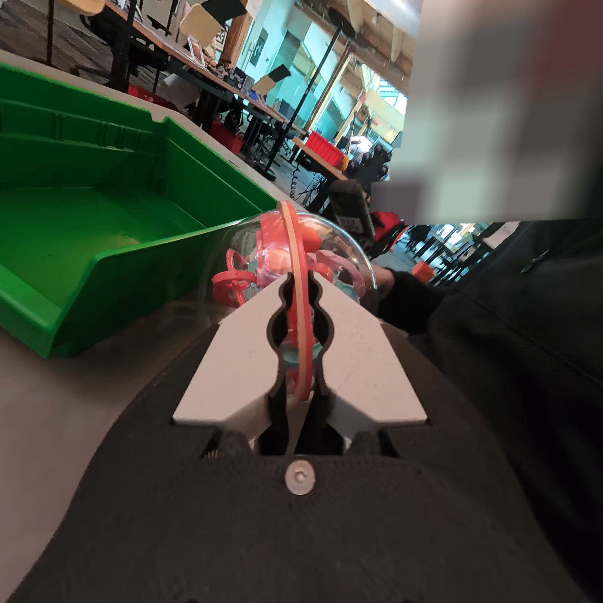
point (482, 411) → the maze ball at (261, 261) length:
9 in.
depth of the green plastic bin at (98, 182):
13 in.
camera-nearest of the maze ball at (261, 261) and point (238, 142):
The maze ball at (261, 261).
